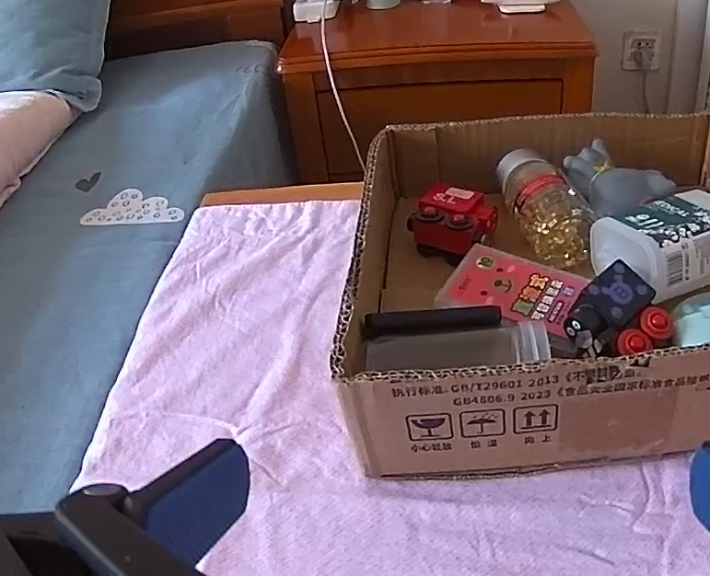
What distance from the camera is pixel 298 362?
417 millimetres

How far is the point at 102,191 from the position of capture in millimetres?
799

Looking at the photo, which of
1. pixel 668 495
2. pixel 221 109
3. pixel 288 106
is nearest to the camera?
pixel 668 495

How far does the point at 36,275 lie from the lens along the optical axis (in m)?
0.683

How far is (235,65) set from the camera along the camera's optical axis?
3.417ft

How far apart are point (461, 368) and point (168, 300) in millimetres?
265

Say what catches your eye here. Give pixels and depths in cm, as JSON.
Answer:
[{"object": "grey jar", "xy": [450, 347], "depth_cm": 32.5}, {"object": "cardboard box", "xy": [589, 412], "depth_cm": 29.6}, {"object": "pink packet", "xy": [515, 287], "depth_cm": 39.4}, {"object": "pink cloth", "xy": [258, 310], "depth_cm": 46.0}, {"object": "white bottle", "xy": [672, 235], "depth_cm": 35.2}, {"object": "red toy train", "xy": [452, 215], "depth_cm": 44.2}]

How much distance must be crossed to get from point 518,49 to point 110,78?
671mm

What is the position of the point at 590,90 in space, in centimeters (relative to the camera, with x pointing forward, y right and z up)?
(98.2, 35.5, 30.6)

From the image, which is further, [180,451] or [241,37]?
[241,37]

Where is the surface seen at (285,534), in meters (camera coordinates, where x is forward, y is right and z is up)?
(0.327, -0.037, -0.121)

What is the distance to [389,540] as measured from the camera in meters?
0.316

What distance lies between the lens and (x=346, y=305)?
33.1 centimetres

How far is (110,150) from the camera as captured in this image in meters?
0.878

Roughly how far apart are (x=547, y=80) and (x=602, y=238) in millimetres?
672

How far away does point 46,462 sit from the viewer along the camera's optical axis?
1.613 feet

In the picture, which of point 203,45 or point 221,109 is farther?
point 203,45

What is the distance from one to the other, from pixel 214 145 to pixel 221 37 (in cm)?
39.0
